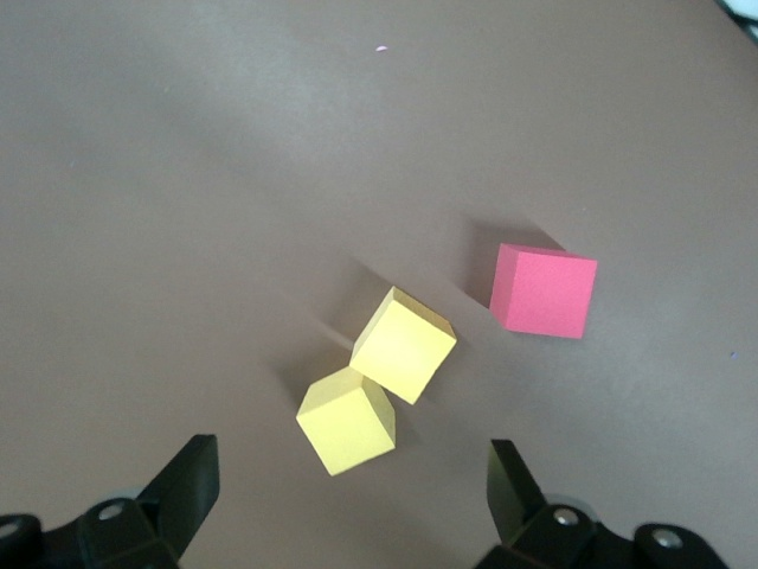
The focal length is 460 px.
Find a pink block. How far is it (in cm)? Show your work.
Location: (543, 285)
Edge pixels: (535, 333), (549, 249)
Size in pixels = √((549 - 535)² + (333 - 249)²) = 85 px
Physical size ≈ 6.5 cm
Depth = focal length × physical size / size in pixels = 460 × 6.5 / 85 = 35.2 cm
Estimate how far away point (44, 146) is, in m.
0.393
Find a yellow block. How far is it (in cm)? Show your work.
Location: (346, 415)
Edge pixels: (326, 378), (367, 459)
Size in pixels = √((367 - 326)² + (459 - 378)²) = 91 px
Physical size ≈ 7.9 cm
Depth = focal length × physical size / size in pixels = 460 × 7.9 / 91 = 39.9 cm
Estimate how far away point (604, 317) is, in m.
0.407
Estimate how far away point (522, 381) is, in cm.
42.1
